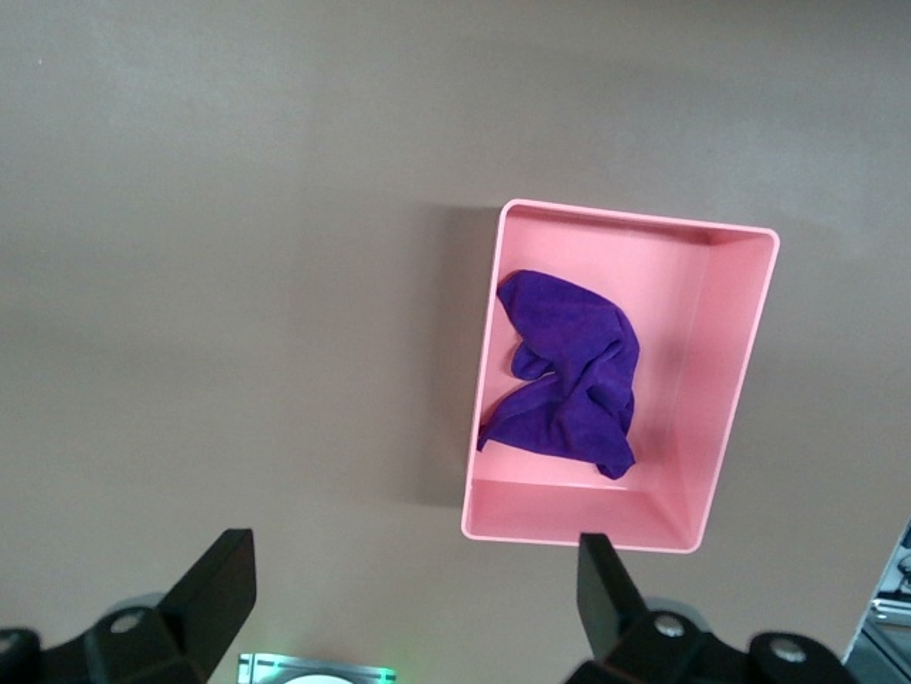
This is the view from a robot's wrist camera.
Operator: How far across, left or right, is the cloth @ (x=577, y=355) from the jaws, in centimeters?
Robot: right: 12.9
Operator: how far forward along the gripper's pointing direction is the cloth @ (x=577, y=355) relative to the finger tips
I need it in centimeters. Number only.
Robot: 37.6
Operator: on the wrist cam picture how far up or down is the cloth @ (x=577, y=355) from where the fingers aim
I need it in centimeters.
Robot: up: 0.5
